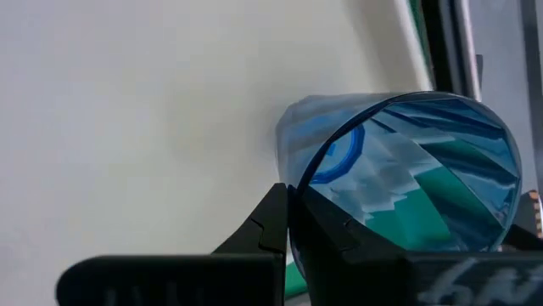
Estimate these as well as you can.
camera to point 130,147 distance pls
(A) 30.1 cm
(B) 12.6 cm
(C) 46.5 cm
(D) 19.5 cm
(D) 19.5 cm
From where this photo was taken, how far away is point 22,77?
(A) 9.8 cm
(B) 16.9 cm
(B) 16.9 cm
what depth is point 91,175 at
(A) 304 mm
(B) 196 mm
(B) 196 mm
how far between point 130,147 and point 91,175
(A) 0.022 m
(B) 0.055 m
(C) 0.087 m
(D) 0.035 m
(D) 0.035 m
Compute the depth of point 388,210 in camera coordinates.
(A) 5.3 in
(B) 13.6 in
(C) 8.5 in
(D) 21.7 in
(A) 5.3 in
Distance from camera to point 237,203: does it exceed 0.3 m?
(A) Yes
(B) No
(B) No
